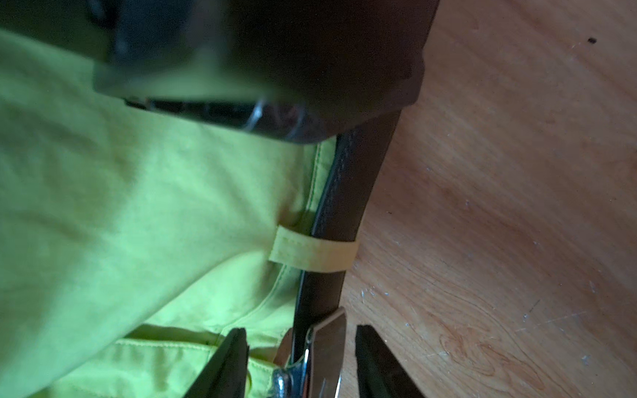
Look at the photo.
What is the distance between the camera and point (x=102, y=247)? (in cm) around 9.3 cm
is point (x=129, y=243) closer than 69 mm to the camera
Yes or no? no
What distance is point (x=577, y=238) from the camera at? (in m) around 0.200 m
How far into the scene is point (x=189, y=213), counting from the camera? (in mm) around 93 mm
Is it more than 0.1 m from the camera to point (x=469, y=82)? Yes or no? yes
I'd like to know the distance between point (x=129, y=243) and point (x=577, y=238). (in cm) around 29.0 cm
